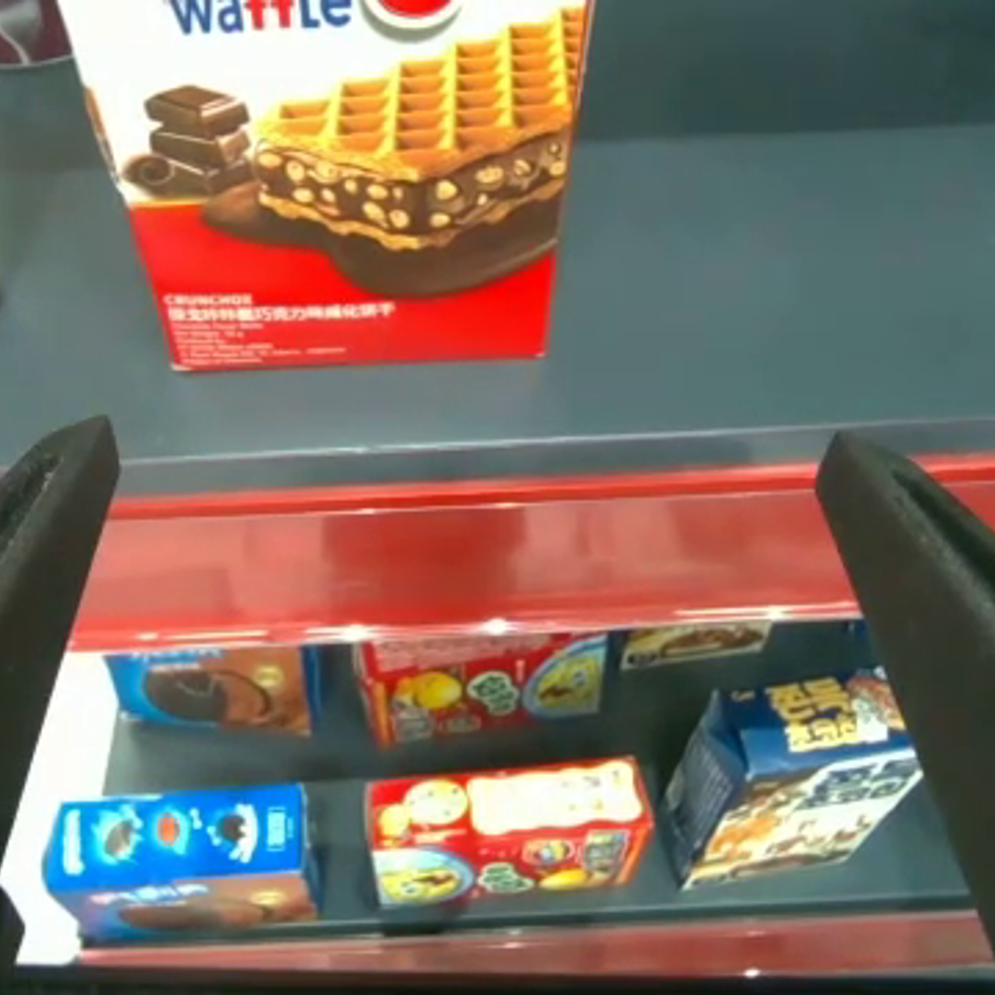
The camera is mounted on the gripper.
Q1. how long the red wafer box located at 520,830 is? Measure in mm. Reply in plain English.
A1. Estimated 145 millimetres.

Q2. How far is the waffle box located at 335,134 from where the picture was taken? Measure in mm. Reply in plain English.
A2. The camera is 186 millimetres from the waffle box located at 335,134.

